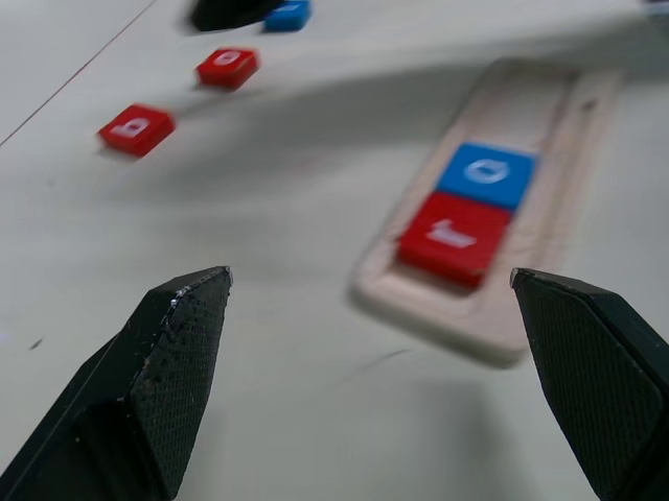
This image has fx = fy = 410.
Operator: Is the point at (233, 100) out past 36 cm from the camera? True or false?
Robot: False
Operator: Tell me the distance from the camera to the point at (483, 376). Answer in cm. Number only.
Robot: 12.5
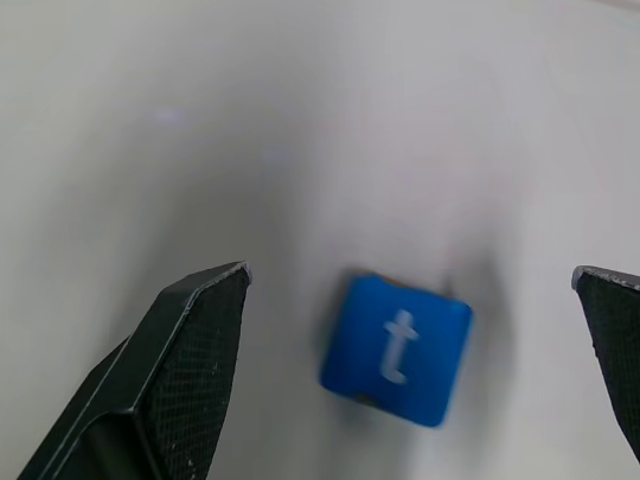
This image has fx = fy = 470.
Operator: Is the point at (435, 243) out past 37 cm from the camera? True or false?
Robot: False
Operator: Tell me the distance from the camera to the point at (217, 289). Answer in cm. Number only.
Robot: 8.4
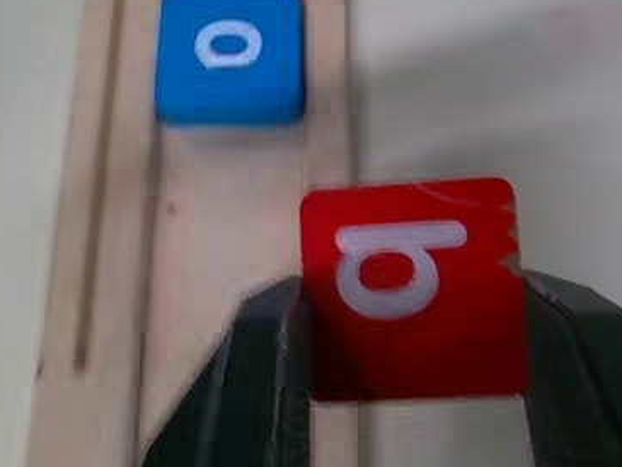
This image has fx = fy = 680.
Operator: Is the point at (123, 280) out past 30 cm from the camera? True or false?
Robot: False
Operator: Tell me the distance from the camera to the point at (501, 34). Answer in cm. Number only.
Robot: 16.9
